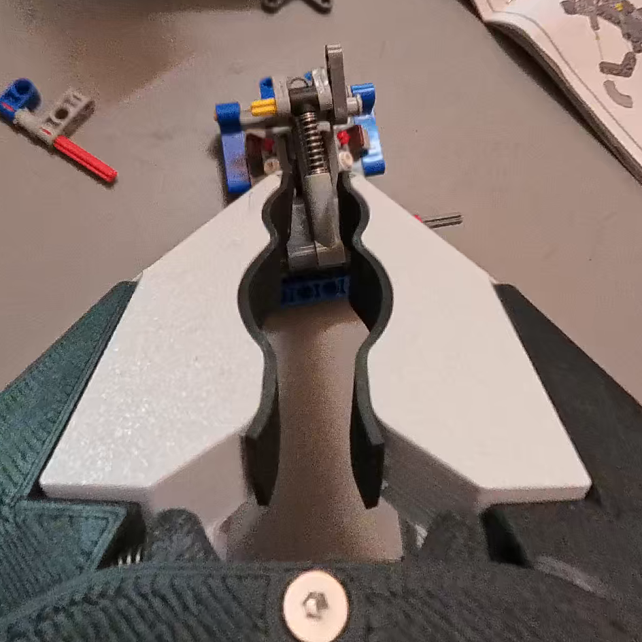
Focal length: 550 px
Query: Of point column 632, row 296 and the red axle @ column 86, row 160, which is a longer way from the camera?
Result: point column 632, row 296
